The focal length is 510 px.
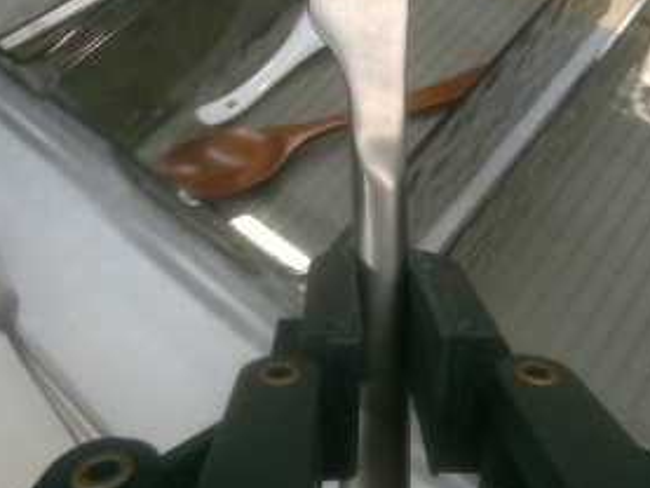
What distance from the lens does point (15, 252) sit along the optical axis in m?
0.277

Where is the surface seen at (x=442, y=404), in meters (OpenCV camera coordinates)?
(0.017, 0.023, 0.071)

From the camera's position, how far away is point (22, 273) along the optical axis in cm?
27.0

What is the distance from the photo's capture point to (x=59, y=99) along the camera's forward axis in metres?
0.215

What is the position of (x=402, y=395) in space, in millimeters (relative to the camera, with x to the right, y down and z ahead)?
(14, 27, 90)

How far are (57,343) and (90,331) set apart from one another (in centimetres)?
1.7

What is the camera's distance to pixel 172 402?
227mm

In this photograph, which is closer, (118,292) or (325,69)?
(118,292)

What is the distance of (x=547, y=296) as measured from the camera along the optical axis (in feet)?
0.729

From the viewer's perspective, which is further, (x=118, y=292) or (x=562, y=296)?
(x=118, y=292)

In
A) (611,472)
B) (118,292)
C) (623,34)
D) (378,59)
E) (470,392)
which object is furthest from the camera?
(623,34)

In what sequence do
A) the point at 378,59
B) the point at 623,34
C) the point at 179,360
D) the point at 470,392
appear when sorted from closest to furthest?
the point at 470,392 → the point at 378,59 → the point at 179,360 → the point at 623,34

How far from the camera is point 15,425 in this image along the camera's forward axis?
23.2 centimetres

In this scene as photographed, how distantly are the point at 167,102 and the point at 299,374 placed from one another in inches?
10.26

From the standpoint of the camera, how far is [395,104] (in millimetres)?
102

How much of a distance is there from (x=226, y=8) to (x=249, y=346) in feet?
0.616

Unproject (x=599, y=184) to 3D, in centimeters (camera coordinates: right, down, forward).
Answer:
(13.2, -2.9, 24.3)

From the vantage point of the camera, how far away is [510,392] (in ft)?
0.206

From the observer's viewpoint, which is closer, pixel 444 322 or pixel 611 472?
pixel 611 472

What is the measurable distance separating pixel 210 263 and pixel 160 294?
0.028m

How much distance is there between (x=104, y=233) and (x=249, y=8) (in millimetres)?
154

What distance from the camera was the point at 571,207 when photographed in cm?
24.0

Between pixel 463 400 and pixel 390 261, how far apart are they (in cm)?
3.2
